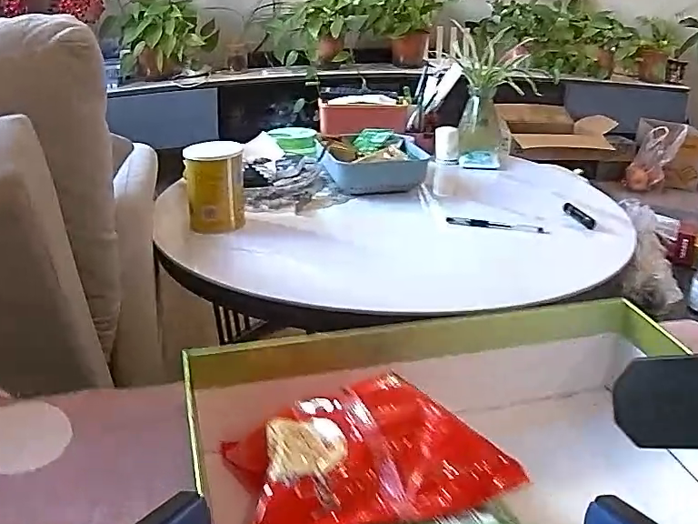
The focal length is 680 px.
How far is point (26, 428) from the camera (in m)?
0.38
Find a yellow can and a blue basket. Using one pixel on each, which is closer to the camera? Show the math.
Yellow can: pixel (214, 186), depth ≈ 90.1 cm
Blue basket: pixel (379, 173), depth ≈ 105.7 cm
Compare the depths: 90.1 < 105.7
Closer: yellow can
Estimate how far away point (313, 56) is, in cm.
223.0
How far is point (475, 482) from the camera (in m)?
0.29
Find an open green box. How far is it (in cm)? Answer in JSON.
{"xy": [394, 332], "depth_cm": 37.1}
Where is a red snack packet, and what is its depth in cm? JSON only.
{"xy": [385, 464], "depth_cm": 29.3}
